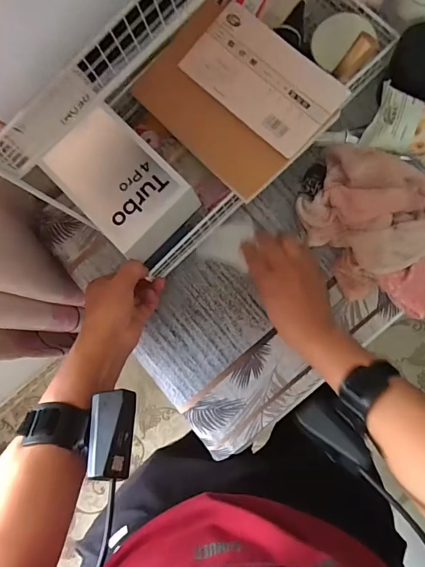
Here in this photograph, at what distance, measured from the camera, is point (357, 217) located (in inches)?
16.61

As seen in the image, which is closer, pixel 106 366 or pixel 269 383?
pixel 106 366

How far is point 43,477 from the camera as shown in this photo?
1.037ft

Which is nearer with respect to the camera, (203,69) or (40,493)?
(40,493)

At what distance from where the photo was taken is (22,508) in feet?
0.98

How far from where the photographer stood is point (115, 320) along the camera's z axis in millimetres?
389

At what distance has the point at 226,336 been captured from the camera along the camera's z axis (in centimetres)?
49.4

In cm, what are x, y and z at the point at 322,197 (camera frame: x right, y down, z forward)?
(12.6, -9.7, 45.3)

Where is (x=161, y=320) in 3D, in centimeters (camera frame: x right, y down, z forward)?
(-6.4, 4.7, 50.3)

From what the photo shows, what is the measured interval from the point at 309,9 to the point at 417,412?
1.617ft

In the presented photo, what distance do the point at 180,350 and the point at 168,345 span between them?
17mm

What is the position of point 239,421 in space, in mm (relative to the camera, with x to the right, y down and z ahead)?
(33, 170, 486)

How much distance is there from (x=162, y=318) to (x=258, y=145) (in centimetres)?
23.4

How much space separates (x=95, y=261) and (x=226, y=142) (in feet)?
0.72

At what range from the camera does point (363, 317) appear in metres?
0.48

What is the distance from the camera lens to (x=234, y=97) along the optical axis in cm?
43.8

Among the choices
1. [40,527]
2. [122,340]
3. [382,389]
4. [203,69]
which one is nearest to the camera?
[40,527]

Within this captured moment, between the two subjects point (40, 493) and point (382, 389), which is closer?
point (40, 493)

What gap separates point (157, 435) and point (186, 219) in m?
0.97

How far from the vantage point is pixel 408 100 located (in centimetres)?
44.1

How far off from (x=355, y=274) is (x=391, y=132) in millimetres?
163

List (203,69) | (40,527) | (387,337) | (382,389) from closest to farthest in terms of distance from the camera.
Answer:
1. (40,527)
2. (382,389)
3. (203,69)
4. (387,337)

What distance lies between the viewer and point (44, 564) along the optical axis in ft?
1.01
